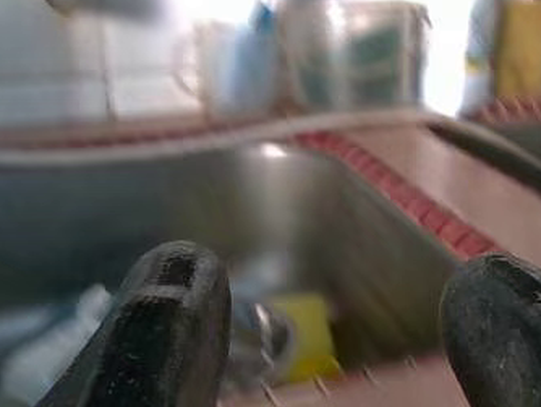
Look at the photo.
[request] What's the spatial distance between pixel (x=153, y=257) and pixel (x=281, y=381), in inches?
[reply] 11.3 in
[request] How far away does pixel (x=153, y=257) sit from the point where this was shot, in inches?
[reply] 3.9 in
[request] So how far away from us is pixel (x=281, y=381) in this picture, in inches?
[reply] 14.5 in
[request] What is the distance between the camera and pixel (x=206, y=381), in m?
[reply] 0.083 m
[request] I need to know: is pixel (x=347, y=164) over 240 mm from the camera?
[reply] yes
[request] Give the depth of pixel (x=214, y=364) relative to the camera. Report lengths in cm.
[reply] 9.1 cm
